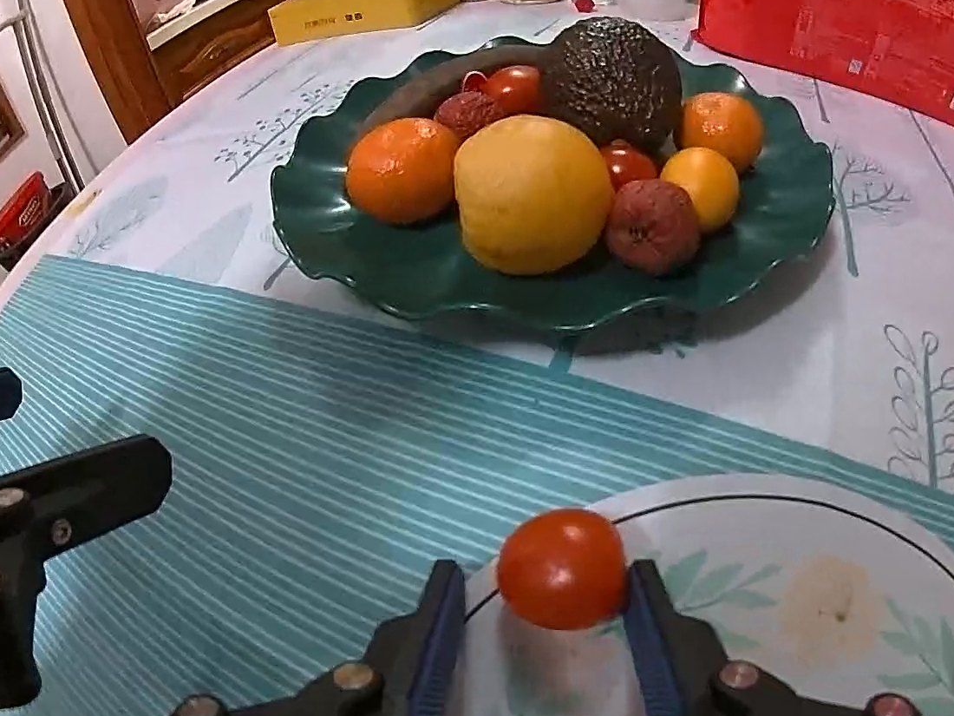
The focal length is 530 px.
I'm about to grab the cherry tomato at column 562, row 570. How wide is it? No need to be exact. 3cm.
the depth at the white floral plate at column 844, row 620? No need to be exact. 12cm.
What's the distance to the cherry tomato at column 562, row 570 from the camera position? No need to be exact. 11cm.
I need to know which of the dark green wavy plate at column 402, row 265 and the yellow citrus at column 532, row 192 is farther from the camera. The dark green wavy plate.
